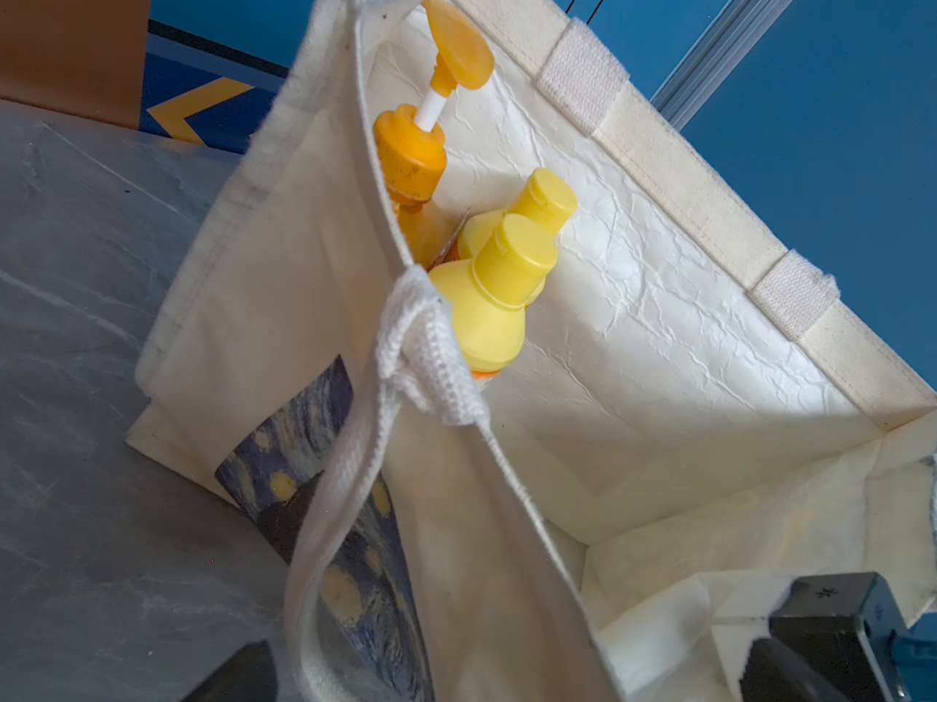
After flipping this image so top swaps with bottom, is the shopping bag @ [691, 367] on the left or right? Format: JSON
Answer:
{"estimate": "right"}
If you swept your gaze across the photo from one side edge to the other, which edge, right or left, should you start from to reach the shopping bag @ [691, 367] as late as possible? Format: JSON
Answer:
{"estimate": "left"}
